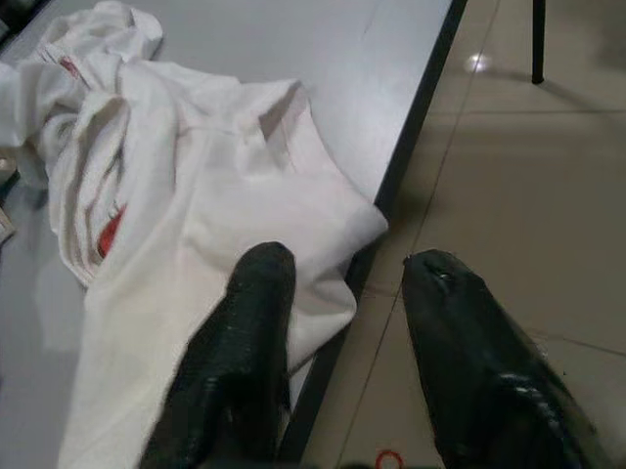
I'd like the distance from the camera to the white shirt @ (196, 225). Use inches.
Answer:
6.6 inches, roughly.
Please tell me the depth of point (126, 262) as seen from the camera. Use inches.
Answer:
6.7 inches.
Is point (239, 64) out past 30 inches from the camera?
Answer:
nope
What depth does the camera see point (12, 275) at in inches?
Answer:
Looks like 10.5 inches.
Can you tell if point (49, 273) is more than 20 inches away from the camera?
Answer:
nope
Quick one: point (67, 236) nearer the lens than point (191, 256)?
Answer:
nope
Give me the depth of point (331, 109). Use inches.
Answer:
8.4 inches from the camera.
